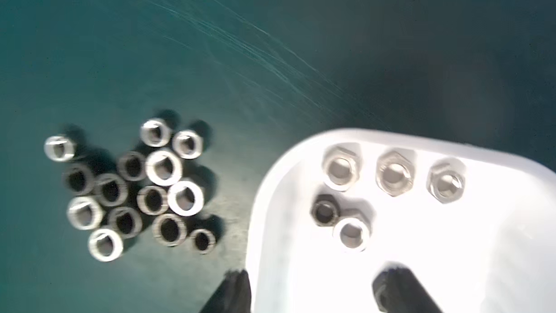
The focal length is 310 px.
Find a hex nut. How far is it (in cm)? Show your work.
Pixel: (395, 170)
Edge pixels: (376, 172), (413, 174)
Size in pixels = √((413 − 376)² + (174 − 172)²) = 37 px
Physical size ≈ 2.3 cm
Distance from the camera = focal length × physical size ÷ size in pixels = 310 × 2.3 ÷ 37 = 19.3 cm
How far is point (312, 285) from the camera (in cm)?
21.3
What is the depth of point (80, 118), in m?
0.222
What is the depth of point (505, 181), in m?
0.193
